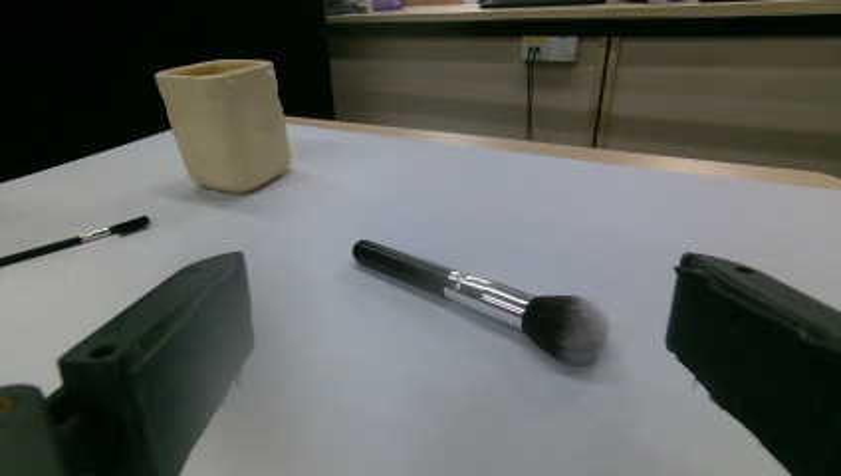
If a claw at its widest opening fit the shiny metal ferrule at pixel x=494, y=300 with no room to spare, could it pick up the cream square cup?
No.
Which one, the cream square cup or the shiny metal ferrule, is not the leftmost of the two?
The shiny metal ferrule.
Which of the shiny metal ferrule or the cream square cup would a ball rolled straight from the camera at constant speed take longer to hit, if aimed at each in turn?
The cream square cup.
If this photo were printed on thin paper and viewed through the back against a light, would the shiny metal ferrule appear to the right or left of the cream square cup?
Left.
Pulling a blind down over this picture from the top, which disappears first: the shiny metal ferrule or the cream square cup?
The cream square cup.
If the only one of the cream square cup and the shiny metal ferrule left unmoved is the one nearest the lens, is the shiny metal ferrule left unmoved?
Yes.
